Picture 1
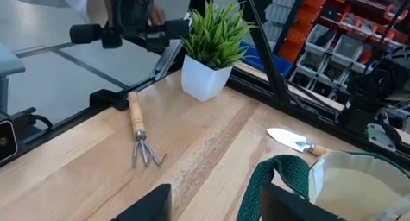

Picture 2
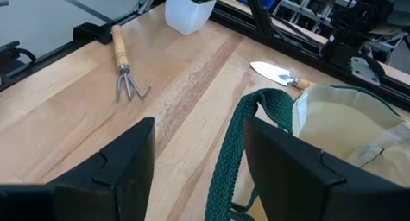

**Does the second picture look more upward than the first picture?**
no

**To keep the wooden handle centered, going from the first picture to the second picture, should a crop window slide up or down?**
up

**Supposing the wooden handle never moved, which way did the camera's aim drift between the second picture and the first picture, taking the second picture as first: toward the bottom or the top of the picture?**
the top

